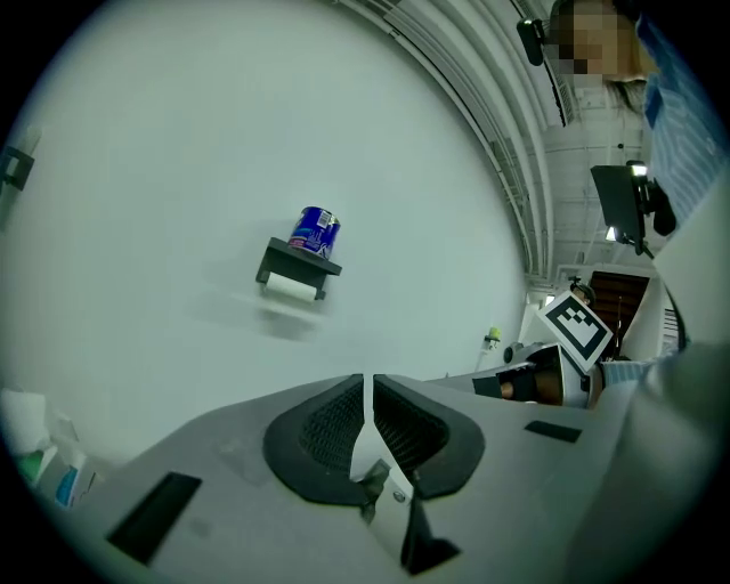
What's the camera depth reading for point [463, 149]? Use centimetres. Leave out the unit.
92.0
For the log: distance between point [463, 149] and point [428, 368]? Use centimetres. Leave out the unit.
146.9
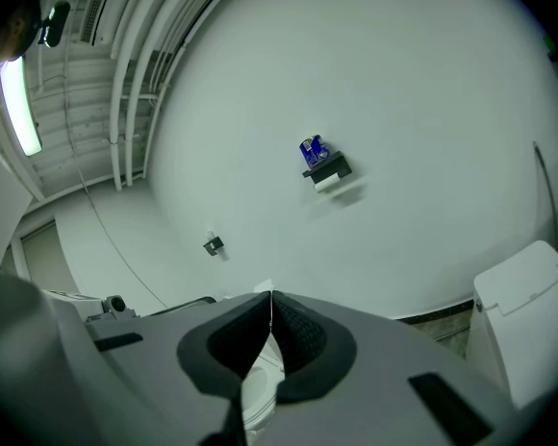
What's the camera depth reading for point [189, 266]? Use centimetres. Leave out the unit.
187.1
For the log: distance between point [247, 221] and point [396, 269]? Use centimetres. Leave out the unit.
91.5
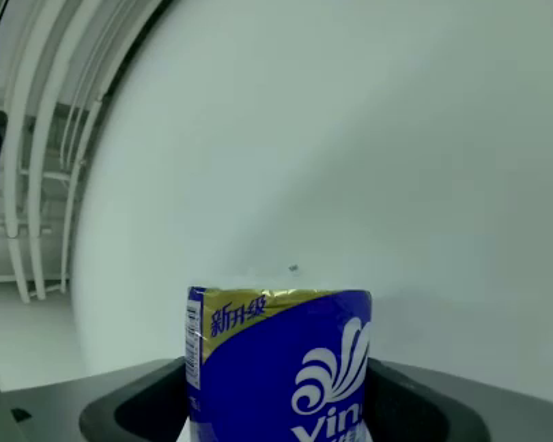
What's the camera depth reading for point [238, 78]? Use centimetres. Leave out the unit.
27.8
For the log: distance between point [238, 78] and point [220, 171]? Use centimetres. Leave out the unit.
14.7
